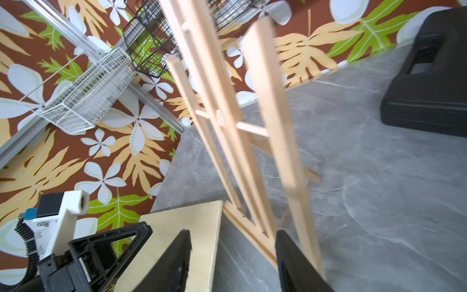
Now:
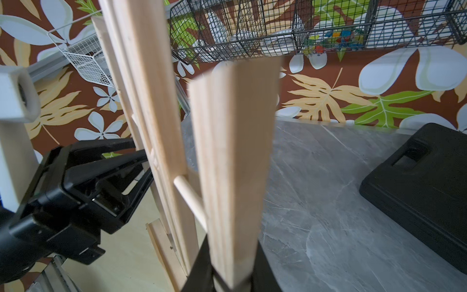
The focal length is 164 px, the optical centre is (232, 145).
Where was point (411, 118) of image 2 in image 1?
[407, 25]
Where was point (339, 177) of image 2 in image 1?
[353, 118]
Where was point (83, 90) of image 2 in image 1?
[71, 145]
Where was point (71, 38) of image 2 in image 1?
[45, 100]
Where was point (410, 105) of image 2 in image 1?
[399, 12]
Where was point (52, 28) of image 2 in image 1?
[23, 96]
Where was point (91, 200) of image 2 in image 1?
moved
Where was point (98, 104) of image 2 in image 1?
[90, 153]
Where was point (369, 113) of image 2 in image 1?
[358, 44]
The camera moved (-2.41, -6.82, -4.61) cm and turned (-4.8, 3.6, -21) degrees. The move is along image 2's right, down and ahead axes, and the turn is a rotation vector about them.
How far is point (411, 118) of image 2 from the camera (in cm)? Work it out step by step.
Match in image 1: (407, 25)
Lens distortion: small, but non-square pixels can throw off triangulation
Depth ~ 45.4 cm
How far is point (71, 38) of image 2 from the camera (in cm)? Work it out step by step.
Match in image 1: (45, 100)
Lens distortion: small, but non-square pixels can throw off triangulation
Depth ~ 48.6 cm
